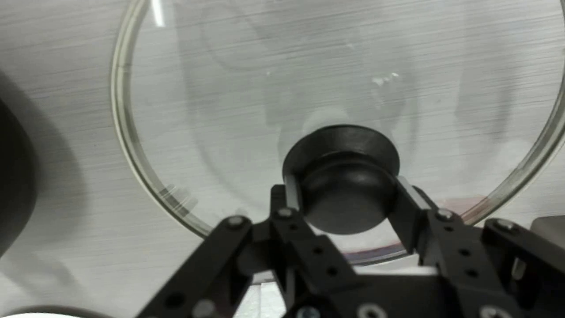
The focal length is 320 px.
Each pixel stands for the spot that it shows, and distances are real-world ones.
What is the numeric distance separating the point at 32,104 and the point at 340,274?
0.289 meters

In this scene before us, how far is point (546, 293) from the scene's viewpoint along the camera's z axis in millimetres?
101

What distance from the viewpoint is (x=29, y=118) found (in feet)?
0.883

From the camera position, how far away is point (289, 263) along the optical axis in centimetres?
10.5

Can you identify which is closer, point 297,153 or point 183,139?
point 297,153

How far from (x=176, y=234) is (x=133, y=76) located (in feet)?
0.599

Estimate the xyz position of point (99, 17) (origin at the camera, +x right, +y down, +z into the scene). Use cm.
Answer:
(-12.6, -9.8, 22.2)

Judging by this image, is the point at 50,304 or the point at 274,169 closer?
the point at 274,169

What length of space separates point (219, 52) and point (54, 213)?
25.4cm

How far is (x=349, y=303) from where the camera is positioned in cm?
7.5

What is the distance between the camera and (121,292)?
0.426m

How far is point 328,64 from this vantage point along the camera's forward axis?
0.242m

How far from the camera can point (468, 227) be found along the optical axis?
0.398 ft

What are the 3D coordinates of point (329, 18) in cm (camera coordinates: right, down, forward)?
(3.1, -9.7, 22.3)

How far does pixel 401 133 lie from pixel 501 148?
93mm

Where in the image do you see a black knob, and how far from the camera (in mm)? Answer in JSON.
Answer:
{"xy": [348, 198], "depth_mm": 158}

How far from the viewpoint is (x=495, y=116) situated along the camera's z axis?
0.267 metres

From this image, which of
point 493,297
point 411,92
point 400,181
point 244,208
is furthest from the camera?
point 244,208
